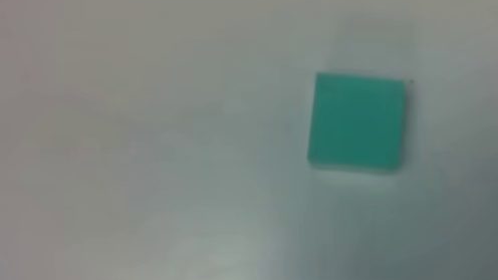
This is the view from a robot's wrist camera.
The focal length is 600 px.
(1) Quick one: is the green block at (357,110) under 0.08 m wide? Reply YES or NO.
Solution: YES
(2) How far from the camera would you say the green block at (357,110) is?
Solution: The green block at (357,110) sits about 27.3 cm away.
